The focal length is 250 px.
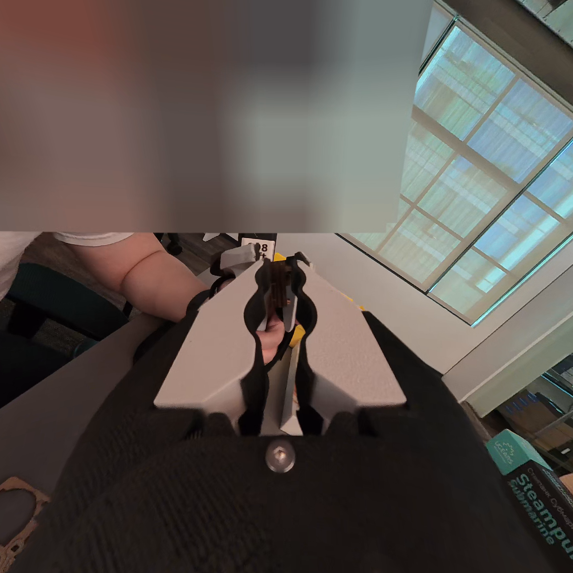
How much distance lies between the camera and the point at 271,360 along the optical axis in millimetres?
275

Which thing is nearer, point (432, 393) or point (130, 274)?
point (432, 393)

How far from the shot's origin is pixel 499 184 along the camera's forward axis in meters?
2.56

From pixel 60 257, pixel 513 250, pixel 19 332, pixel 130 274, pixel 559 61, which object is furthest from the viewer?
pixel 513 250

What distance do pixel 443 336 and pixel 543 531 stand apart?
3323mm

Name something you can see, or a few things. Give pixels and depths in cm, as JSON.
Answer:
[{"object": "cut-out wooden sheet", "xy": [11, 505], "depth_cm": 17.3}, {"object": "teal-and-black box", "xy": [539, 486], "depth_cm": 28.1}]

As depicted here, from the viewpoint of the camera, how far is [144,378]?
7.0cm

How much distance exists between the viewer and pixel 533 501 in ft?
0.92

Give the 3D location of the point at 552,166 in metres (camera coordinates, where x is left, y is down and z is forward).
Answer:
(-2.625, -1.182, 2.461)

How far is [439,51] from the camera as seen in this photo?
89.36 inches

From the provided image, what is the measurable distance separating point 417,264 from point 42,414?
10.590 ft

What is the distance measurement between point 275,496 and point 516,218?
11.989 ft

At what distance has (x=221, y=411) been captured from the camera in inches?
2.64

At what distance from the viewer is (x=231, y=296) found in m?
0.10

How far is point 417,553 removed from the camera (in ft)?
0.13

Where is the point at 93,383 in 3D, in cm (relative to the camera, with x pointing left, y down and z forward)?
(20.5, 10.3, 26.2)

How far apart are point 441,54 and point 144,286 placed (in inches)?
130.09

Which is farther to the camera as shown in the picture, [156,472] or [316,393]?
[316,393]
